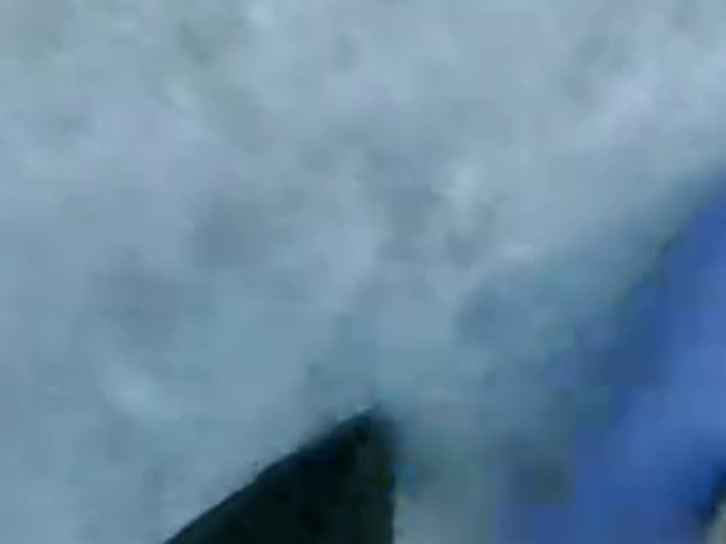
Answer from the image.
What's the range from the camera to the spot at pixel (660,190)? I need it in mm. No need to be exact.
roughly 109 mm
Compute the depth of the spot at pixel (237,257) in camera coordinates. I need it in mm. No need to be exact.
roughly 112 mm
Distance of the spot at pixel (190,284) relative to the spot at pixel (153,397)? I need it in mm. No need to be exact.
roughly 15 mm
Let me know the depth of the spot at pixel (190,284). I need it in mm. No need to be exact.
roughly 114 mm
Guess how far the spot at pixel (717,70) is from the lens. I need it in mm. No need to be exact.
roughly 101 mm
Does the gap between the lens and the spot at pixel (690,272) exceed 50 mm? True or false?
true
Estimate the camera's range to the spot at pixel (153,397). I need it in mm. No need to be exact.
roughly 121 mm
